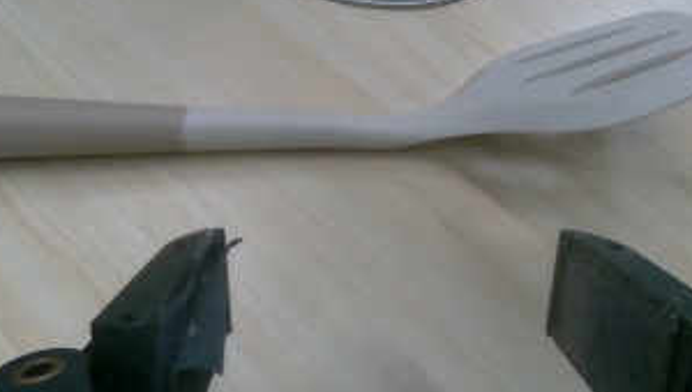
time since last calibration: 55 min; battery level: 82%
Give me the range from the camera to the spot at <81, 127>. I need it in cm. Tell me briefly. The estimated depth of the spot at <81, 127> from the camera is 15.0cm.
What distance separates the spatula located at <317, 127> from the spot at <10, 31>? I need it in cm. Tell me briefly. The distance from the spatula located at <317, 127> to the spot at <10, 31> is 11.9cm.
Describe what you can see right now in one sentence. A slotted spatula in beige and pale grey lies across a light wood-grain surface, with my two dark gripper fingers in the foreground and the edge of a shiny rounded object at the top.
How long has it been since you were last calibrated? 55 minutes
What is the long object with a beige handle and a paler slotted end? It is a slotted spatula.
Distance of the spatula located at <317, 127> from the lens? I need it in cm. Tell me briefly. From the viewpoint of this photo, the spatula located at <317, 127> is 17.1cm away.
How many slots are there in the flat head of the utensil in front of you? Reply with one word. Three
